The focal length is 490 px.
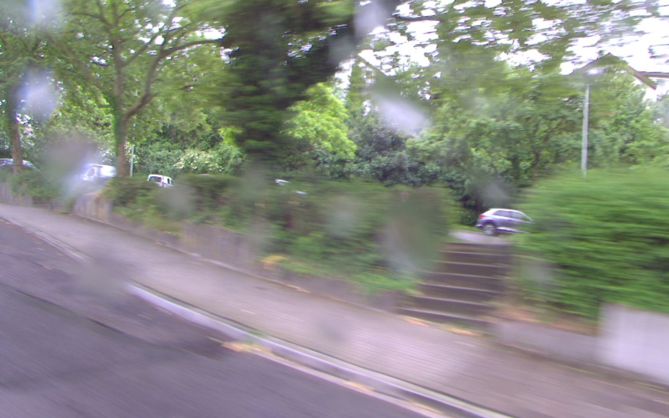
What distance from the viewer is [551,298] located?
600 cm

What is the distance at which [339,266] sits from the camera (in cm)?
793

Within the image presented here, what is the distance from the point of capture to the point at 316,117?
33740mm

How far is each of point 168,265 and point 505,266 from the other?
5.96m

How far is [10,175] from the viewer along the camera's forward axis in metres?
21.3

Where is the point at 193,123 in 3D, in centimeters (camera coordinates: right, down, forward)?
(-635, -371, 2246)

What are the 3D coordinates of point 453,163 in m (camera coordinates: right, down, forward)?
(9.47, -3.51, 38.07)

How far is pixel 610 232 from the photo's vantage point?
5.69 m

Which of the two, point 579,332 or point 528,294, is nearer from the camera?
point 579,332

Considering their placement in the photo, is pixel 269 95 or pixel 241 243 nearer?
pixel 241 243

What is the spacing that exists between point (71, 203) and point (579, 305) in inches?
675

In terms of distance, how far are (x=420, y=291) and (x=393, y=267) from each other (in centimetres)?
57

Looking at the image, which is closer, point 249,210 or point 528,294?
point 528,294

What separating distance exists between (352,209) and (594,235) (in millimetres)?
3610

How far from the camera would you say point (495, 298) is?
675 centimetres

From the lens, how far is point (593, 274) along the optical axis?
226 inches

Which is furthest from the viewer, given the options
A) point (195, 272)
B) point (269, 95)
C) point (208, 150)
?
point (208, 150)

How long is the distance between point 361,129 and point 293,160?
56.7 feet

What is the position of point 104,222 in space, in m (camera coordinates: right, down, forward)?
(-7.23, 0.40, 15.78)

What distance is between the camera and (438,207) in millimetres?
9232

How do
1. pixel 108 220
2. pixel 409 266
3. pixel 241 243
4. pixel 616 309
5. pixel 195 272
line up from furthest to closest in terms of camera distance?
pixel 108 220
pixel 241 243
pixel 195 272
pixel 409 266
pixel 616 309

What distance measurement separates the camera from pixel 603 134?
92.8 feet

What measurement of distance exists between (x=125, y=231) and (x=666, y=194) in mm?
12915
